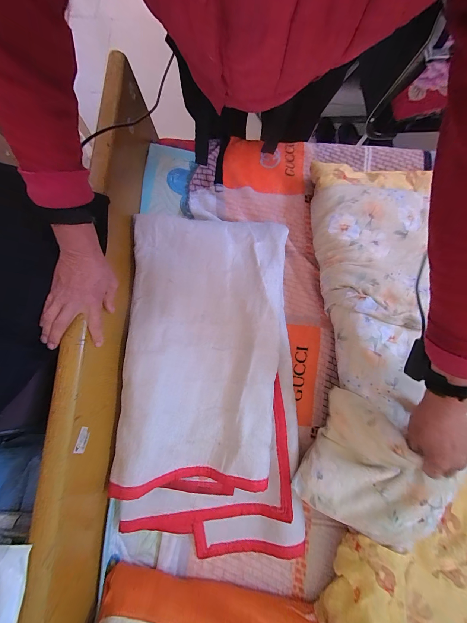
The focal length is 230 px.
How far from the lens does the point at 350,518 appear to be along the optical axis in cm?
42.4

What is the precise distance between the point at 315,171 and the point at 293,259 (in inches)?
8.94

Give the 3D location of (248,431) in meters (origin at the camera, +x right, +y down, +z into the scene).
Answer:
(0.031, 0.245, 0.475)

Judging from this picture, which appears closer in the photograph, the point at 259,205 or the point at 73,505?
the point at 73,505

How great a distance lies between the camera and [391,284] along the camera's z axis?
0.492 metres

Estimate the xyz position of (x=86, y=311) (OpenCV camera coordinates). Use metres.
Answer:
(-0.250, 0.000, 0.397)

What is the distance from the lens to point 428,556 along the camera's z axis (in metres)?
0.470

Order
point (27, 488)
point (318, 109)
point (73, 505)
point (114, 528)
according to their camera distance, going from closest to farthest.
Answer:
point (73, 505)
point (27, 488)
point (114, 528)
point (318, 109)

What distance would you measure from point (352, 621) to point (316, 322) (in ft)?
1.805

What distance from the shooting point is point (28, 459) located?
0.462 meters

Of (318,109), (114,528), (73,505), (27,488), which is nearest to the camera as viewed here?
(73,505)

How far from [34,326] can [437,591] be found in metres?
0.977

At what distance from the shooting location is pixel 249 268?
544 millimetres

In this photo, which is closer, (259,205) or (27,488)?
(27,488)

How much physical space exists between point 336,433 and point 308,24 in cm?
56.9

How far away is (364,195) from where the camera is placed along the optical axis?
1.789 ft

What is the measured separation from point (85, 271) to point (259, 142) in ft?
1.971

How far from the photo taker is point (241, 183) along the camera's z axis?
25.15 inches

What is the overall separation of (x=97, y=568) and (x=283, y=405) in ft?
1.564

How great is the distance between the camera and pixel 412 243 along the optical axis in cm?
53.4

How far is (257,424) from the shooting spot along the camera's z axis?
0.477m

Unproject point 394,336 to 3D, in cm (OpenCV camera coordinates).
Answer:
(34.3, 5.3, 49.4)

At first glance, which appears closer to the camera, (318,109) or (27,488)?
(27,488)
